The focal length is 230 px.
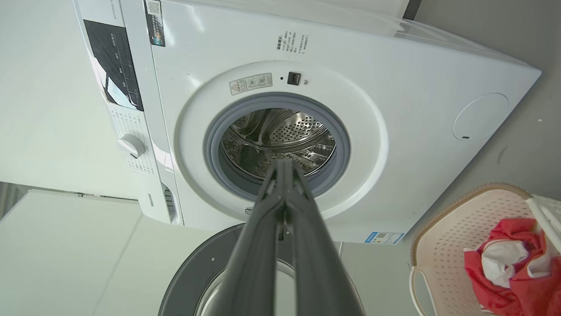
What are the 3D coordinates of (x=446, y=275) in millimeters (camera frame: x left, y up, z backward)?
(-371, -262, -491)

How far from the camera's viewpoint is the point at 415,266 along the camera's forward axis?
1.653 ft

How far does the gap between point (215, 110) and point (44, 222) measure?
1588 mm

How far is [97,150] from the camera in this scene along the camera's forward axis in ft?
4.059

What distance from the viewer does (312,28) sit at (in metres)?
0.341

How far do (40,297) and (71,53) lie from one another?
1.123 m

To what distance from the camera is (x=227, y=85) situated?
1.374 feet

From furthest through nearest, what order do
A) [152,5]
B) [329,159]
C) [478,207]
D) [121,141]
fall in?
[329,159] > [121,141] > [478,207] > [152,5]

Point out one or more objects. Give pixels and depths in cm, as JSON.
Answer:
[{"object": "door", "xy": [196, 275], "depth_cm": 55.7}]

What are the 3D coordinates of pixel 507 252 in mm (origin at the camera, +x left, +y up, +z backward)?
(-387, -162, -366)

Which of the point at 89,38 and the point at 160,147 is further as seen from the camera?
the point at 160,147

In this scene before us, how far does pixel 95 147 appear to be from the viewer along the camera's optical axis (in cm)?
122.6

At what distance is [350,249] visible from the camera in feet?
3.875

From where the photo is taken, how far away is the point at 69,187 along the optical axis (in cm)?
143.4

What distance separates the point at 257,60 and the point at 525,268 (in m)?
0.541

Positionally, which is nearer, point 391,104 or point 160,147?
point 391,104

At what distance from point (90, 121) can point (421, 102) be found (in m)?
1.425

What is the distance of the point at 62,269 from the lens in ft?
3.605
